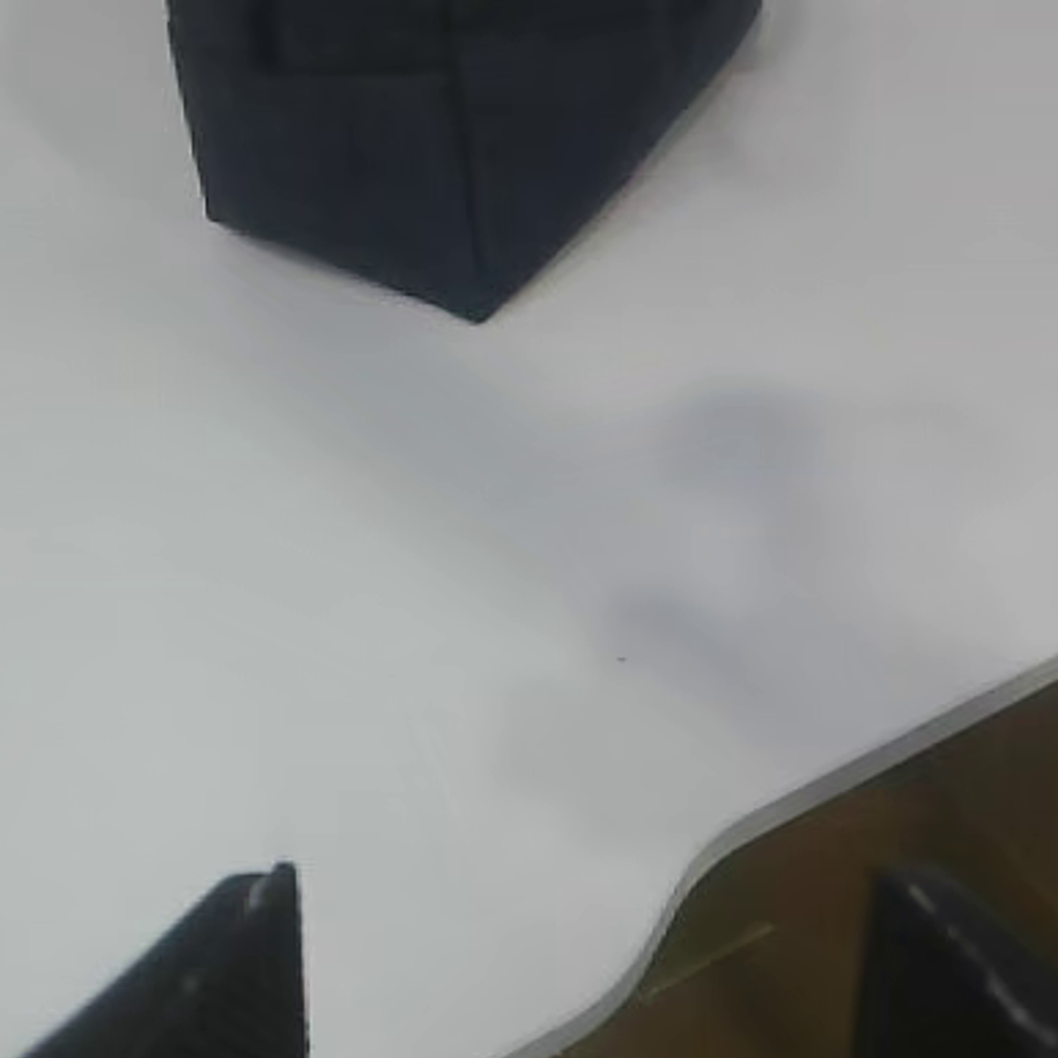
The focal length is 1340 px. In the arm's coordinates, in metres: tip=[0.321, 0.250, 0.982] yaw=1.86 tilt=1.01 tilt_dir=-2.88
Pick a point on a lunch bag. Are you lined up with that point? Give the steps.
Lunch bag: pixel (448, 138)
Going straight down, the gripper lands: below the image
Error right in the image ≈ -0.036 m
Error up in the image ≈ 0.317 m
Image right, in the arm's axes = (cos(yaw), sin(yaw)) = (cos(1.86), sin(1.86)) = (-0.285, 0.958)
Image up, in the arm's axes = (-sin(yaw), cos(yaw)) = (-0.958, -0.285)
Move = error right × image right + error up × image up = -0.036 × (-0.285, 0.958) + 0.317 × (-0.958, -0.285) = (-0.293, -0.125) m
Target = tip + move = (0.321, 0.250) + (-0.293, -0.125) = (0.028, 0.125) m
Length of the move = √((-0.293)² + (-0.125)²) = 0.319 m
Lined up (within 0.02 m)? 0.319 ≥ 0.02, so no
